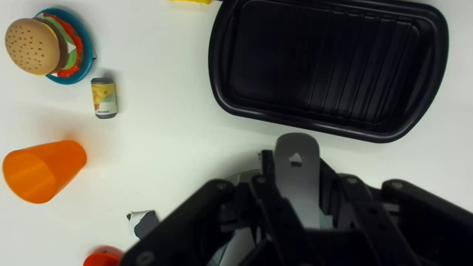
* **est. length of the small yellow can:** 0.057m
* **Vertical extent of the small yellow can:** 0.029m
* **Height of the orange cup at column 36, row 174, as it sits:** 0.083m
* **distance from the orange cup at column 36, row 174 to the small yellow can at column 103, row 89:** 0.172m
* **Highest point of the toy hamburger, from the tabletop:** 0.071m
